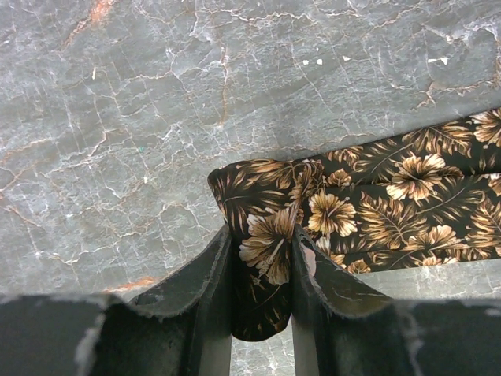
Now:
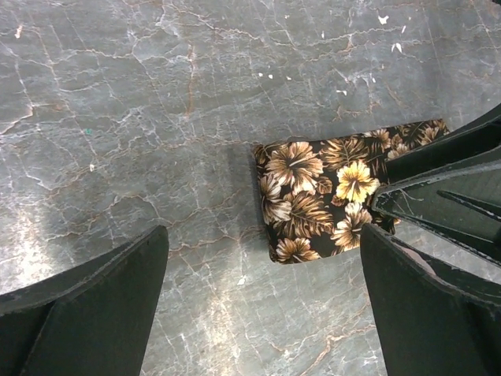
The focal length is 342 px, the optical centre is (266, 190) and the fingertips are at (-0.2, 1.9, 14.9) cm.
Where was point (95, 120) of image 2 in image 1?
[146, 139]
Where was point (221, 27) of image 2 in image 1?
[257, 16]
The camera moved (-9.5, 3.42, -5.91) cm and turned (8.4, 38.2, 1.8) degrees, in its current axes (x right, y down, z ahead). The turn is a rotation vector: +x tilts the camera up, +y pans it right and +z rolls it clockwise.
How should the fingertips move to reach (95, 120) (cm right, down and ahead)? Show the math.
Match in image 1: (146, 139)
Lens distortion: small
Corrected for the turn = (146, 139) rotated by (-8.4, -38.2, -1.8) degrees = (-267, 185)
Shift in x = -267 - 95 = -362 px
Pixels from centre = -267 - 266 = -533 px
Depth = (focal length * move right - pixels from centre * move ahead) / shift = (342 * (-9.5) - (-533) * (-5.91)) / (-362) = (-3249 - 3150.03) / (-362) = -6399.03 / (-362) = 17.7 cm
Right of the camera ~ -9.0 cm
Down from the camera ~ -3.6 cm
From the fingertips = (right, down, depth) - fingertips = (-9.0, -3.6, 17.7) - (-0.2, 1.9, 14.9) = (-8.8, -5.5, 2.8) cm
Would closing now pinch that exact spot? no
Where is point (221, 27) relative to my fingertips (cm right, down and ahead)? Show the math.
Match in image 1: (257, 16)
Lens distortion: small
Corrected for the turn = (257, 16) rotated by (-8.4, -38.2, -1.8) degrees = (-14, 41)
Shift in x = -14 - 221 = -235 px
Pixels from centre = -14 - 266 = -280 px
Depth = (focal length * move right - pixels from centre * move ahead) / shift = (342 * (-9.5) - (-280) * (-5.91)) / (-235) = (-3249 - 1654.8) / (-235) = -4903.8 / (-235) = 20.9 cm
Right of the camera = (x - centre x) * depth / focal length = (221 - 266) * 20.9 / 342 = -2.7 cm
Down from the camera = (y - centre y) * depth / focal length = (27 - 190) * 20.9 / 342 = -10.0 cm
From the fingertips = (right, down, depth) - fingertips = (-2.7, -10.0, 20.9) - (-0.2, 1.9, 14.9) = (-2.5, -11.9, 6.0) cm
Would closing now pinch that exact spot? no
